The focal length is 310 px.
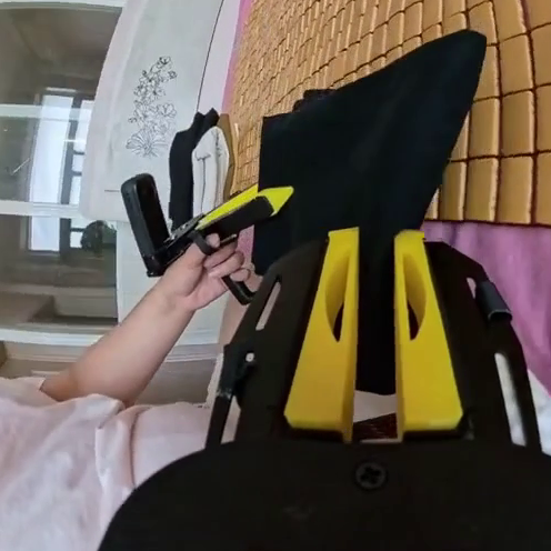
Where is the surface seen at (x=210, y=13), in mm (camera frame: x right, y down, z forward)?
(-318, -935, 910)

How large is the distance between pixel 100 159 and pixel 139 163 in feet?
0.474

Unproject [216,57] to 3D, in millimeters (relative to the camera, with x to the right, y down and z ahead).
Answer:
(-265, -759, 959)

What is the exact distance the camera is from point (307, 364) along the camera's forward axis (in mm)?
74

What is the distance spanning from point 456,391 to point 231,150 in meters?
0.736

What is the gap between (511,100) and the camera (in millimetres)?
107

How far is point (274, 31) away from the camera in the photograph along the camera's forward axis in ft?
1.645

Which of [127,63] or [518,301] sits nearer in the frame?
[518,301]

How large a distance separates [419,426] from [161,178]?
112.7 cm

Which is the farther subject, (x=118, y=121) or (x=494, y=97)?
(x=118, y=121)

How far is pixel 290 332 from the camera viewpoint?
81 millimetres

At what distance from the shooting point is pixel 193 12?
2.947 feet

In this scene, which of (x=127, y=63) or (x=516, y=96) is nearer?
(x=516, y=96)

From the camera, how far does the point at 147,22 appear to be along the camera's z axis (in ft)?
2.881

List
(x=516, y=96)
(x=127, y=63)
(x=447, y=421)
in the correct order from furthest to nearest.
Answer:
(x=127, y=63) → (x=516, y=96) → (x=447, y=421)

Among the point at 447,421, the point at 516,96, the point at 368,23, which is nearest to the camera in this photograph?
the point at 447,421

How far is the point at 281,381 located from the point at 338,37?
352 millimetres

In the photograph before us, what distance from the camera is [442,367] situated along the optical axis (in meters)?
0.063

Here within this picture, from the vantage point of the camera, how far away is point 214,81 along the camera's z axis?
0.983 m

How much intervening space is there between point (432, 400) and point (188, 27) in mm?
1304

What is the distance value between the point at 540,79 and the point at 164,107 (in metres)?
1.134

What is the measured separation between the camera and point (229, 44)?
37.55 inches

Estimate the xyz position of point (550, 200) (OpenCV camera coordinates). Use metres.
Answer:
(0.119, -0.030, 0.096)
